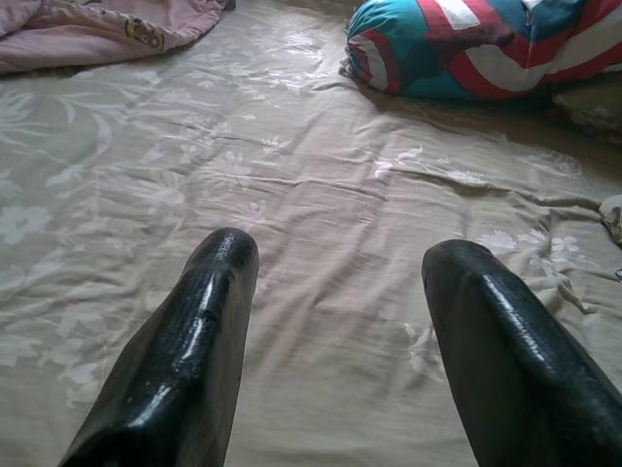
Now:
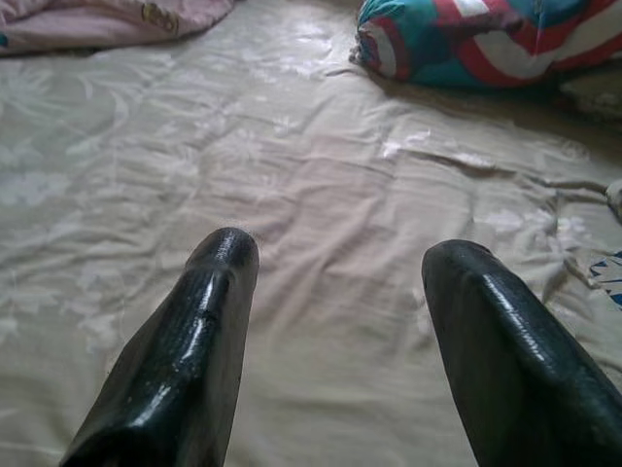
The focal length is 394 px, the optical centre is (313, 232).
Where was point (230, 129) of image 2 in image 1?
[218, 152]
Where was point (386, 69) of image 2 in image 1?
[377, 83]
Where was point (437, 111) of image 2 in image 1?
[429, 126]
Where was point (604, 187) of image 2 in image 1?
[598, 204]
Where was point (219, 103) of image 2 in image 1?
[206, 124]
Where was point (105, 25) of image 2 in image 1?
[88, 43]
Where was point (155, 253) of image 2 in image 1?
[139, 293]
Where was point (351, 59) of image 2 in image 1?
[341, 72]
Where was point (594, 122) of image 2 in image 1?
[586, 133]
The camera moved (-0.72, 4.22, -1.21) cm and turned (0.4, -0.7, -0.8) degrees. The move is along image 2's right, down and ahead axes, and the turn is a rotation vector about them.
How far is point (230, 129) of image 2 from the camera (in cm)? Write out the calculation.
Same point in image 1: (218, 152)
Lens distortion: small
With the camera's turn undone = (218, 152) rotated by (-0.4, 0.7, 0.8) degrees = (224, 154)
Shift in y = 154 − 129 = 25 px
Pixels from centre = 154 − 232 = -78 px
Depth = (focal length × move down − pixels from centre × move ahead) ÷ shift = (394 × 4.22 − (-78) × (-1.21)) ÷ 25 = (1662.68 − 94.38) ÷ 25 = 1568.3 ÷ 25 = 62.7 cm
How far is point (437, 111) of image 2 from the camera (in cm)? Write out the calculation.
Same point in image 1: (429, 126)
Lens distortion: small
With the camera's turn undone = (429, 126) rotated by (-0.4, 0.7, 0.8) degrees = (435, 130)
Shift in y = 130 − 111 = 19 px
Pixels from centre = 130 − 232 = -102 px
Depth = (focal length × move down − pixels from centre × move ahead) ÷ shift = (394 × 4.22 − (-102) × (-1.21)) ÷ 19 = (1662.68 − 123.42) ÷ 19 = 1539.26 ÷ 19 = 81.0 cm
